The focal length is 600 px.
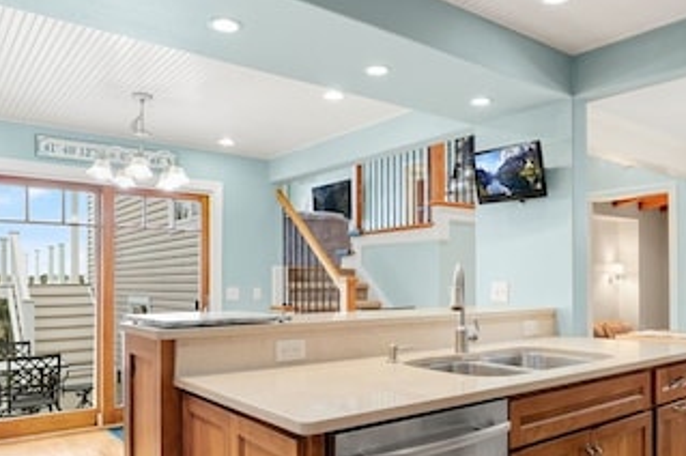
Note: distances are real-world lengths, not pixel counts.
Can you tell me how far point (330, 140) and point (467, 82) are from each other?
8.16ft

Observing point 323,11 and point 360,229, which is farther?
point 360,229

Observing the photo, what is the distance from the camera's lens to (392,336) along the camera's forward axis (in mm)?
2734

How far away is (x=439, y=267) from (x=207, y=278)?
93.3 inches

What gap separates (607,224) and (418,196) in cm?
394

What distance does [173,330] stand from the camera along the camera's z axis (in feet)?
6.93

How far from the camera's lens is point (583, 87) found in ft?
11.0

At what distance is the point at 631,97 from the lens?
4.18 metres

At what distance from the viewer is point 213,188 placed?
6039 millimetres

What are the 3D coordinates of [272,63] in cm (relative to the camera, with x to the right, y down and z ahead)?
(-32, -78, 301)

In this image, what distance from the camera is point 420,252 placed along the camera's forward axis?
6.53 metres

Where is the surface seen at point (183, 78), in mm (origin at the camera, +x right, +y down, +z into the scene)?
(-989, -932, 4033)

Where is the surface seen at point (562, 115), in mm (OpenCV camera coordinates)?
(1289, -650, 3473)

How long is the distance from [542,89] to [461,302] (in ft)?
4.59

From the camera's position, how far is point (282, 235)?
6.40 m

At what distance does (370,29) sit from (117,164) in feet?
11.8

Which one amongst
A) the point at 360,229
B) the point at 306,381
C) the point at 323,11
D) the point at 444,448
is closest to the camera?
the point at 444,448

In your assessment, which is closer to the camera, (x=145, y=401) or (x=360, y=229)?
(x=145, y=401)

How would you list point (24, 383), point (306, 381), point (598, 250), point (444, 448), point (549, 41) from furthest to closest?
point (598, 250)
point (24, 383)
point (549, 41)
point (306, 381)
point (444, 448)

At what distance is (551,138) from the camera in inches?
138

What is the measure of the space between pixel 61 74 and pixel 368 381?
3.08 m

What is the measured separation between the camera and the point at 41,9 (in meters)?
2.44
